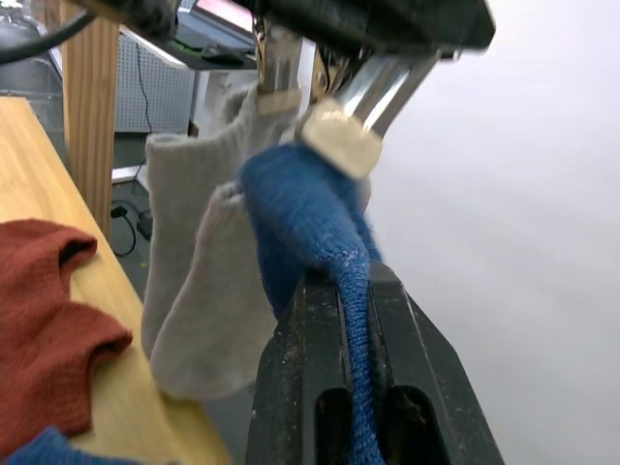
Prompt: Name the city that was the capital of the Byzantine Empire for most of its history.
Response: Constantinople was the capital of the Byzantine Empire for most of its history.

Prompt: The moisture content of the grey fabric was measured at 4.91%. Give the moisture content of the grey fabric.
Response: 4.91%

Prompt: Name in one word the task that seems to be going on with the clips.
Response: Hanging

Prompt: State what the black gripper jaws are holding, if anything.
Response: The gripper is holding a blue sock.

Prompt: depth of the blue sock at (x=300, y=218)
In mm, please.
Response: around 87 millimeters

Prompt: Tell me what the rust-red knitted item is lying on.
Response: the wooden table

